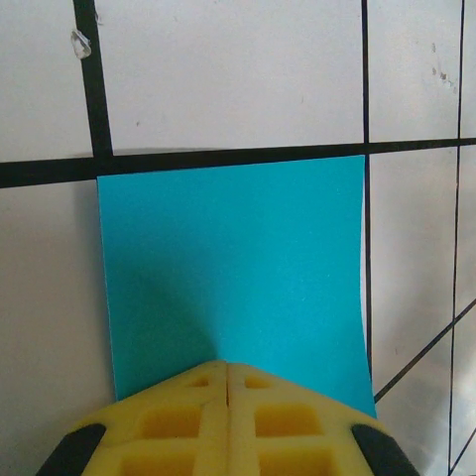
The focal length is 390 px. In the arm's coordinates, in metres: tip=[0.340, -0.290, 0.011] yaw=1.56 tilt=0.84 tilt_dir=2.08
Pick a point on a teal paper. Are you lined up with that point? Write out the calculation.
Teal paper: pixel (232, 262)
Going straight down, the gripper lands at: (214, 379)
Offset right in the picture ≈ 0.005 m
Offset up in the picture ≈ 0.029 m
Picture right, in the arm's axes = (cos(yaw), sin(yaw)) = (cos(1.56), sin(1.56)) = (0.011, 1.000)
Picture up, in the arm's axes = (-sin(yaw), cos(yaw)) = (-1.000, 0.011)
Move = offset right × picture right + offset up × picture up = 0.005 × (0.011, 1.000) + 0.029 × (-1.000, 0.011) = (-0.029, 0.005) m
Goal = tip + move = (0.340, -0.290) + (-0.029, 0.005) = (0.311, -0.285) m
Distance to move = √((-0.029)² + 0.005²) = 0.029 m
Lined up (within 0.02 m)? 0.029 ≥ 0.02, so no
